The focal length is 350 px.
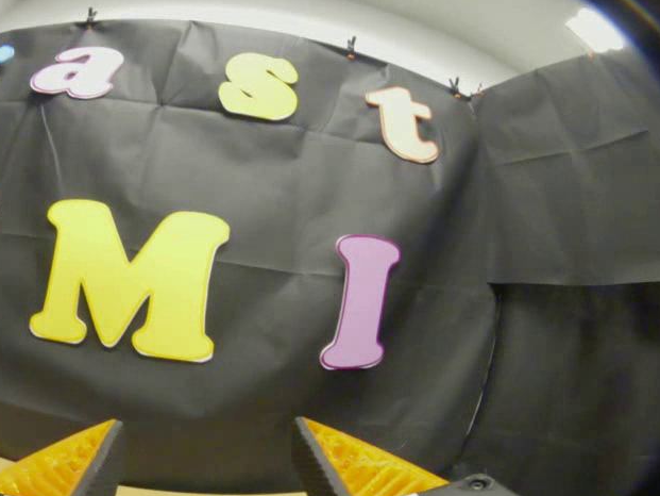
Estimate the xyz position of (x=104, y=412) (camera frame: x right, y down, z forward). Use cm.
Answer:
(-37.1, 32.7, 42.8)

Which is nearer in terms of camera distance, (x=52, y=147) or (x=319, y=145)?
(x=52, y=147)

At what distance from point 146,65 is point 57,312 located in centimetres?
71.3

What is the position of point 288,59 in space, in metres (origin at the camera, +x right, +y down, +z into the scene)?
(-0.064, -0.633, 0.871)

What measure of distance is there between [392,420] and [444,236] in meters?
0.522

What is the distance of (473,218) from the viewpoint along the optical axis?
94.5 cm

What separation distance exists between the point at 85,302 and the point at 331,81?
2.981 ft

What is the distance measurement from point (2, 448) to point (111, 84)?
38.51 inches

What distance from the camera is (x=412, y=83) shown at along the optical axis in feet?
3.461

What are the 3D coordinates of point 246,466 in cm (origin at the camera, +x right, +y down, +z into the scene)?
(-13.1, 49.8, 54.4)

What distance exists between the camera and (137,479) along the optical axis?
0.435 meters

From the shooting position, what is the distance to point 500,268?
2.924 feet

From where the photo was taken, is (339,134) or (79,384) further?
(339,134)

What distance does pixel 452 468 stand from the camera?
2.394ft

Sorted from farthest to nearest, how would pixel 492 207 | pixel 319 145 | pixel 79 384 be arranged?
pixel 492 207
pixel 319 145
pixel 79 384

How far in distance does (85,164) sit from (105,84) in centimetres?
28.0

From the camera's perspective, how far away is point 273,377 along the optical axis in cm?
58.3

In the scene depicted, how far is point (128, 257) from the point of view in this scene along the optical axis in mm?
523

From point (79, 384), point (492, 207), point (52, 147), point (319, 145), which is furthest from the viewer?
point (492, 207)

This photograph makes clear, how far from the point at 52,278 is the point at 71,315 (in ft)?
0.288

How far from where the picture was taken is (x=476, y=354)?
0.818 m

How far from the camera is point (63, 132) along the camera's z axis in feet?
1.736

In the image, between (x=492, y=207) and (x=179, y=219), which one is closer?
(x=179, y=219)
